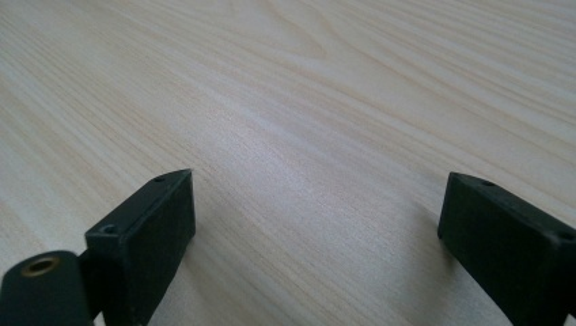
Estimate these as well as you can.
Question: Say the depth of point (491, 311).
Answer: Its depth is about 9 centimeters.

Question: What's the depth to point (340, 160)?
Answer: It's about 11 centimeters away.

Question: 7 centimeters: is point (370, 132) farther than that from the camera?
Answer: Yes.

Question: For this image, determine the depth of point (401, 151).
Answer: It's 12 centimeters away.

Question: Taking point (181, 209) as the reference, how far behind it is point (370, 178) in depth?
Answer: Point (370, 178) is farther by 3 centimeters.

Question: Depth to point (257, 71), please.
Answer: It's about 14 centimeters away.

